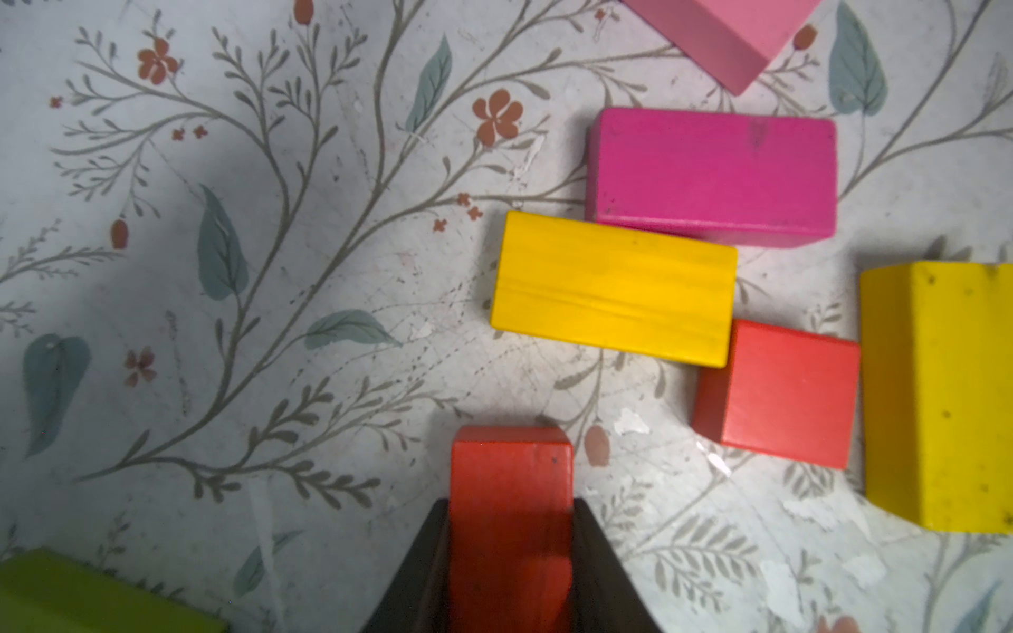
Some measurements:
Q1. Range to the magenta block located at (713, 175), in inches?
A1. Approximately 3.5 inches

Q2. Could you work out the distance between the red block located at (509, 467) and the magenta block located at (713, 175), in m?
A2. Approximately 0.084 metres

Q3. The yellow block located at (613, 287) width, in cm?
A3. Approximately 2.8 centimetres

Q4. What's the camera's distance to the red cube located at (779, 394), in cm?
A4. Approximately 8.5 centimetres

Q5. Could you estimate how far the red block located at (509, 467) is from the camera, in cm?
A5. Approximately 8.3 centimetres

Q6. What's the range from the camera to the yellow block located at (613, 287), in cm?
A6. Approximately 8.7 centimetres

